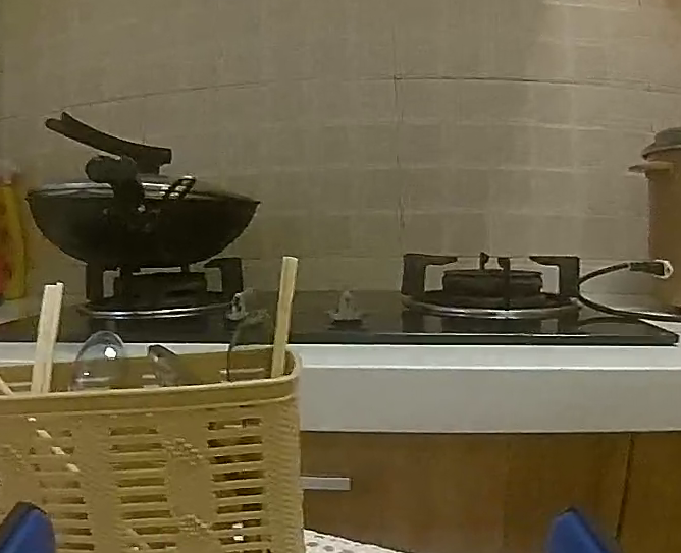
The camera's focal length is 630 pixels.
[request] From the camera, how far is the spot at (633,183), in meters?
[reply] 0.97 meters
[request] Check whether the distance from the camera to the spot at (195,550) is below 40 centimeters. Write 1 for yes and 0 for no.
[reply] 1
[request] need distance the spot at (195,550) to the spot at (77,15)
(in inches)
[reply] 43 inches
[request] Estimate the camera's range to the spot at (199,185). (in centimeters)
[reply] 67 centimeters
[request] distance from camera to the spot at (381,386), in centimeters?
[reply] 44 centimeters
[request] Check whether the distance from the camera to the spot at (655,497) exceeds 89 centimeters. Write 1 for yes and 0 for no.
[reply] 0
